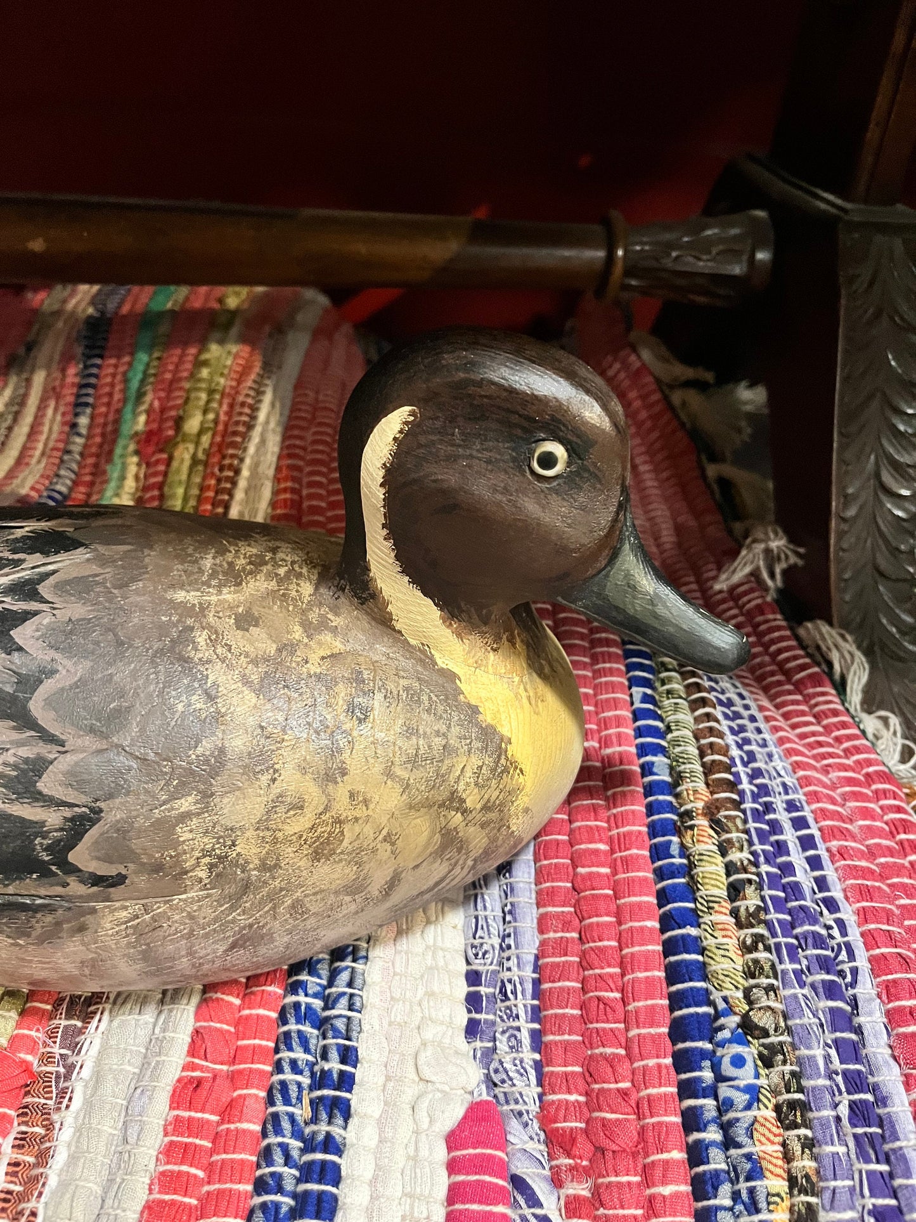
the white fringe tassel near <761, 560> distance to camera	52.6 cm
